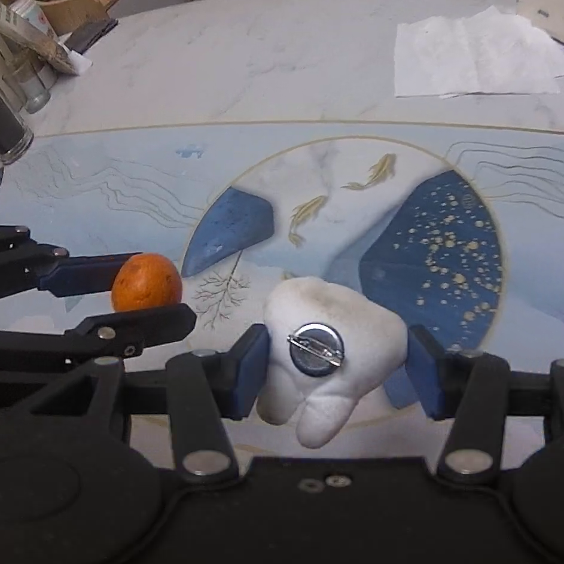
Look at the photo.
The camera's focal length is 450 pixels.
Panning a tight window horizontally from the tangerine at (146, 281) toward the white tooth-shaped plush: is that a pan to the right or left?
right
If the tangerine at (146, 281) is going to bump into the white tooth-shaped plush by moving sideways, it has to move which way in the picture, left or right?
right
